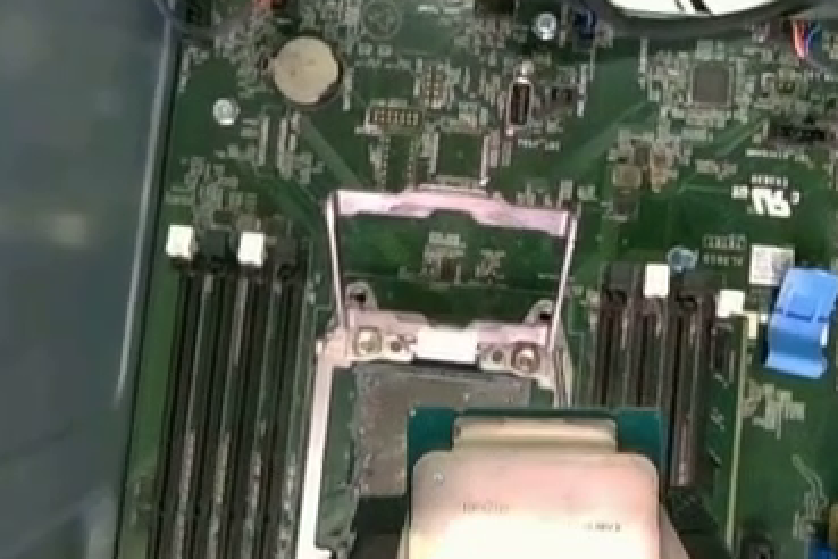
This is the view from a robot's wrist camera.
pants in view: no
